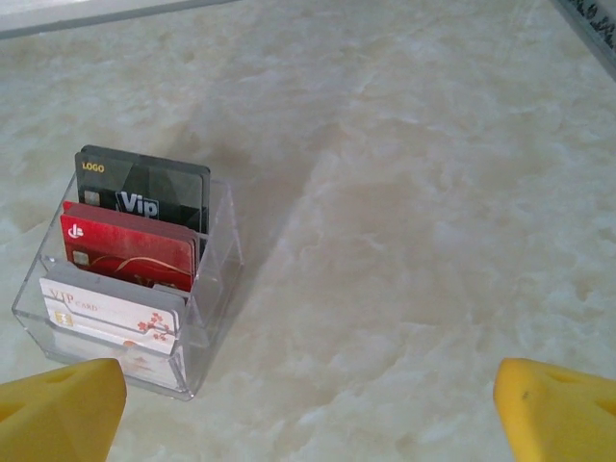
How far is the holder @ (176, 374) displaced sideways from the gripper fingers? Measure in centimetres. Left 7.5 centimetres
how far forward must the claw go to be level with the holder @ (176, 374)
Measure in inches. 3.5 inches
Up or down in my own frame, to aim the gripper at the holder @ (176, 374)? Down
